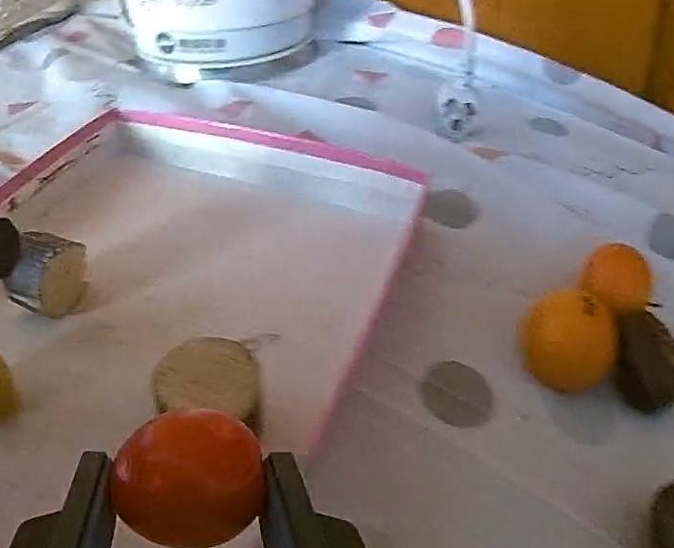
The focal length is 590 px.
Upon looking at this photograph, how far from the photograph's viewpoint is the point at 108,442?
18.7cm

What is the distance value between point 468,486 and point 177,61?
1.192ft

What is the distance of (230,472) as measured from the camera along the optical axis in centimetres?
10.4

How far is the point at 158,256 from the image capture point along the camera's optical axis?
26.2 cm

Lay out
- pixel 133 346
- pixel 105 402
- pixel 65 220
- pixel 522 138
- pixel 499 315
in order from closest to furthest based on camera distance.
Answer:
pixel 105 402
pixel 133 346
pixel 499 315
pixel 65 220
pixel 522 138

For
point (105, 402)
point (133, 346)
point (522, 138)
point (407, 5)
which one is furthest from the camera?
point (407, 5)

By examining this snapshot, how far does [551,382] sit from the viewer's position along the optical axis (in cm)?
22.6

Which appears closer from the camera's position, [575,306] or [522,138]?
[575,306]

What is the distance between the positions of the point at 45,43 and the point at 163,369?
0.46m

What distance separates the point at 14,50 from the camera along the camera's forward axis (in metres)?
0.50

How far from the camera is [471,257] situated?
282 mm

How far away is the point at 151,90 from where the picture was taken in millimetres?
396

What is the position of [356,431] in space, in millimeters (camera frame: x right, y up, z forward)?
(8, -55, 204)

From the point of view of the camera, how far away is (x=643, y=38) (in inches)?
15.54

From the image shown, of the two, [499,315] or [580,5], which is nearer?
[499,315]

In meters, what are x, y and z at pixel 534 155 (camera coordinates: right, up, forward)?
(0.132, 0.076, 0.368)

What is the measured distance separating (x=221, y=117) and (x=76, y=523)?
312 mm

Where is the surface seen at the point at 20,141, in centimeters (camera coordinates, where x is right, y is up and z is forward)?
(-20.6, 9.3, 34.8)

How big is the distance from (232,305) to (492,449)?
0.390 feet

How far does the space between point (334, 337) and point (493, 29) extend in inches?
13.82

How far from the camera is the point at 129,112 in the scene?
0.32 meters

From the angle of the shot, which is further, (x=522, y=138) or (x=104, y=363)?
(x=522, y=138)

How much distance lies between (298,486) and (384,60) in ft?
1.38
